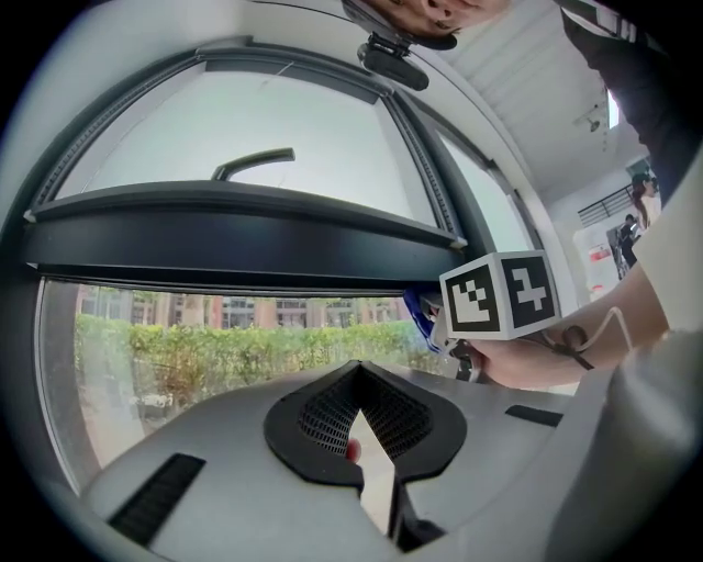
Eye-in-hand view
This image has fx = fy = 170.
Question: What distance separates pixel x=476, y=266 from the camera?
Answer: 116 mm

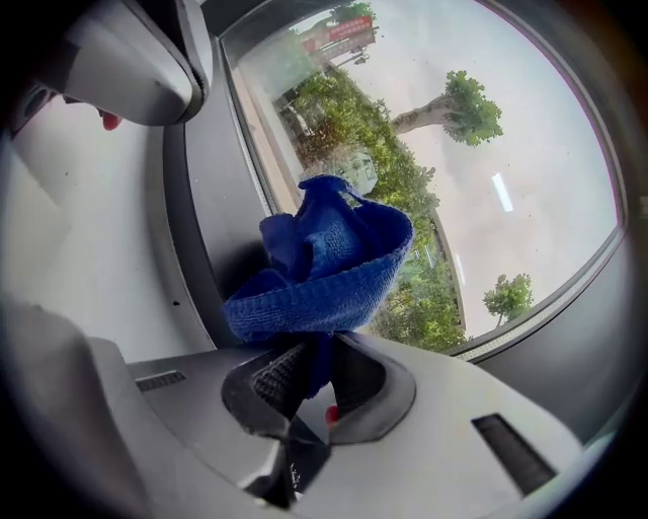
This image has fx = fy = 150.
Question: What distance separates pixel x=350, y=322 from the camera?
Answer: 89 mm

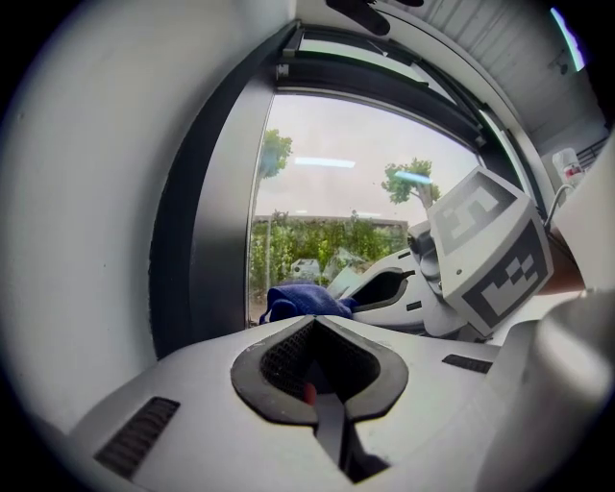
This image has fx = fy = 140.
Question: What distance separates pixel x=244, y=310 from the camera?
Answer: 182 mm

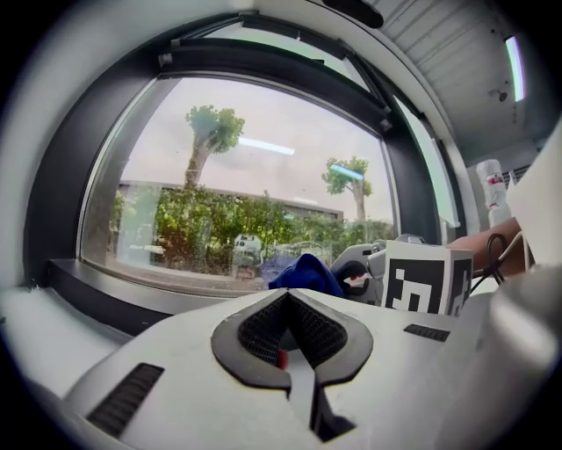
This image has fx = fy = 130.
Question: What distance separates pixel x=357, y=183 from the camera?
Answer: 395 mm

